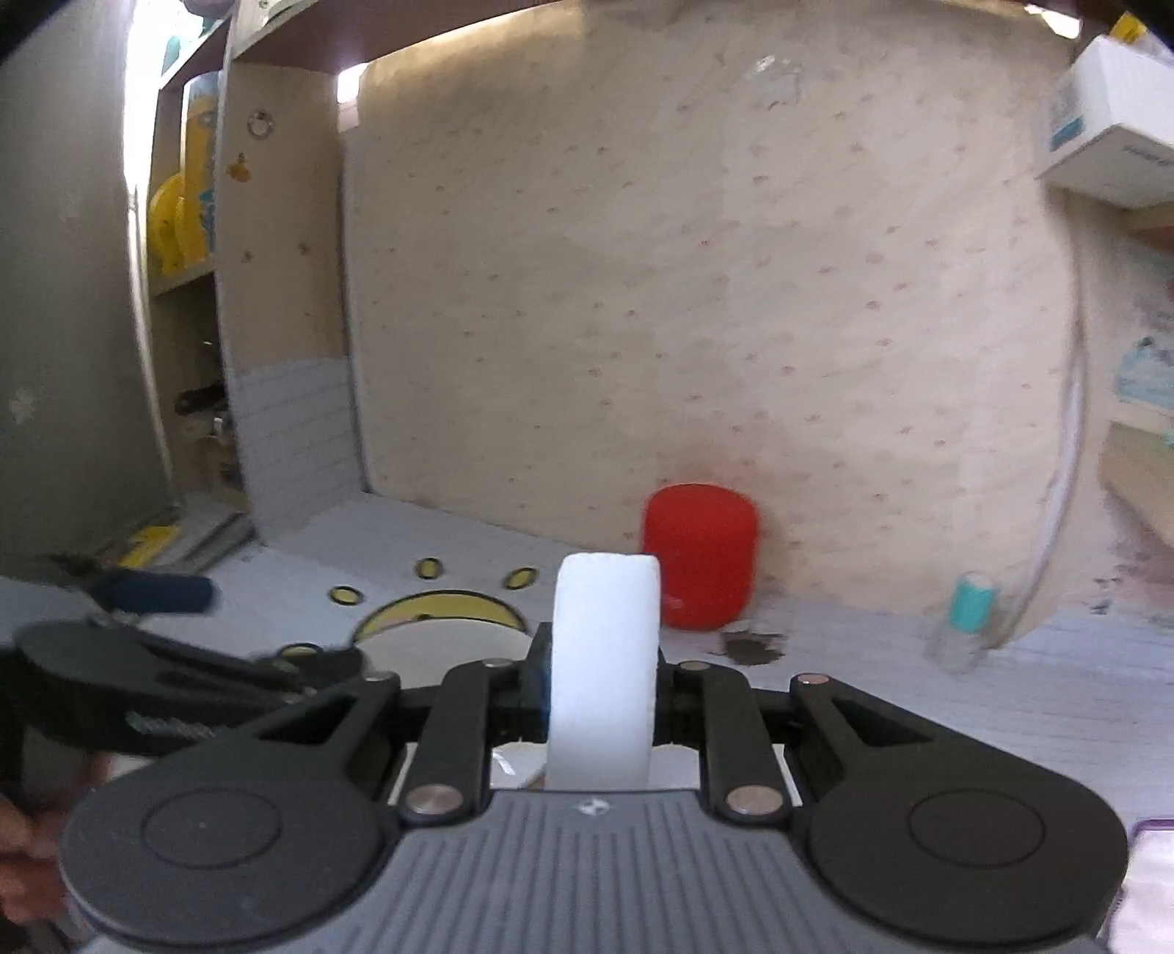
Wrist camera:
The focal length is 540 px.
Question: Does the small bottle need moving right or left to be centred horizontally in the frame? Return JSON.
Answer: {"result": "left"}

Question: in this photo, which way does the small bottle have to slide to end up at the red cylinder: right or left? Return JSON.
Answer: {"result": "left"}

Question: Please say whether the red cylinder is narrow enough for gripper fingers that open to 50 millimeters. Return JSON.
Answer: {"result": false}

